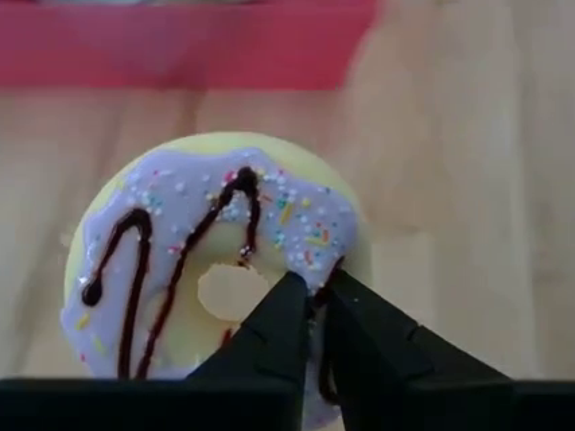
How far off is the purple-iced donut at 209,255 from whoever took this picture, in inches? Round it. 4 inches
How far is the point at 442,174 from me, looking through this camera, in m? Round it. 0.23 meters
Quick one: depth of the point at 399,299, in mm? 207 millimeters
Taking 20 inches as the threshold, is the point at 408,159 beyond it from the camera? no
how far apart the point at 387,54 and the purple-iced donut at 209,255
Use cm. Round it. 20 centimeters
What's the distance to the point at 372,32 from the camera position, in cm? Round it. 26 centimeters
